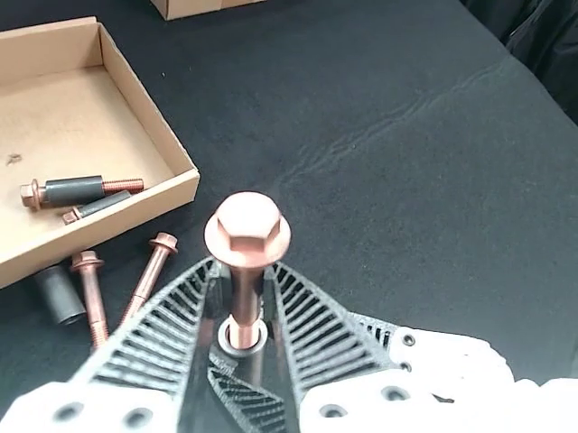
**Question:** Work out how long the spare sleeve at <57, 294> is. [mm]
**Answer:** approximately 37 mm

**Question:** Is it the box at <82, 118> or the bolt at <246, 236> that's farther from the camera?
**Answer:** the box

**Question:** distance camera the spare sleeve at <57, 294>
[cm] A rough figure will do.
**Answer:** approximately 25 cm

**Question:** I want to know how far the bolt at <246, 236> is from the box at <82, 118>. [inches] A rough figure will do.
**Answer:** approximately 10 in

